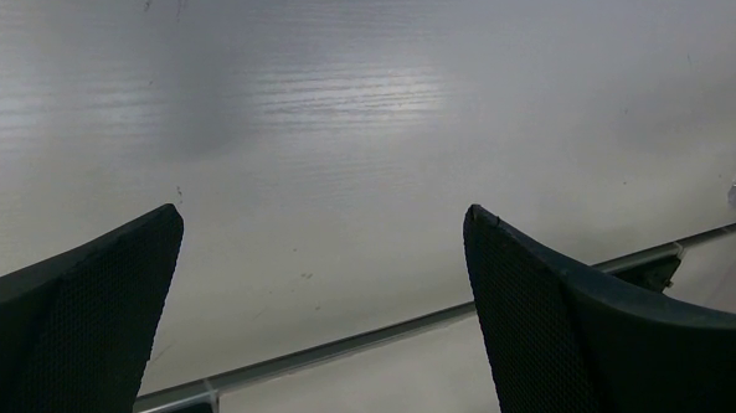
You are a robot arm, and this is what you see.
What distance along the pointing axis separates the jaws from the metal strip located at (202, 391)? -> Ignoring sideways offset, the metal strip located at (202, 391) is ahead of the fingertips along the tool axis by 1.0cm.
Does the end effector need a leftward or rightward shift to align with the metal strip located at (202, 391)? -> Measured against the claw, the metal strip located at (202, 391) lies left.
